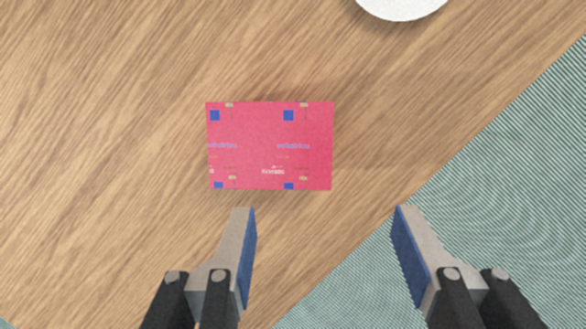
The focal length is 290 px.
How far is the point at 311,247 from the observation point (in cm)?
42.1

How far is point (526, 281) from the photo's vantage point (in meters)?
1.081

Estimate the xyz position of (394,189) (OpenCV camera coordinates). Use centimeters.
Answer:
(13.8, 3.4, 39.7)

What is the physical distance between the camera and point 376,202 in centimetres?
40.2

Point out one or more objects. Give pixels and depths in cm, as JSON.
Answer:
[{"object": "box", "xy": [270, 144], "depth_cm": 29.6}]

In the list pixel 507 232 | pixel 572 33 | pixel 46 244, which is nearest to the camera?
pixel 572 33

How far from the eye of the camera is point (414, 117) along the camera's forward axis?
0.377 m

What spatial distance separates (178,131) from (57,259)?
0.289 m

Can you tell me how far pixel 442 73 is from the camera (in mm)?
364

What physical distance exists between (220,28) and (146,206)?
10.65 inches

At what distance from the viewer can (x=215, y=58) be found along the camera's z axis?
37.8cm

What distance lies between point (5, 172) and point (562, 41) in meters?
0.768

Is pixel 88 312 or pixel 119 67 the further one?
pixel 88 312

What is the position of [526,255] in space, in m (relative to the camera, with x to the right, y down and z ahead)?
(0.852, 0.332, 1.062)

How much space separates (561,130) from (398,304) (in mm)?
835

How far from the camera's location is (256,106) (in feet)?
0.949

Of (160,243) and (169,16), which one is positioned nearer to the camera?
(169,16)

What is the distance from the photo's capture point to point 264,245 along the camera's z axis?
425 millimetres
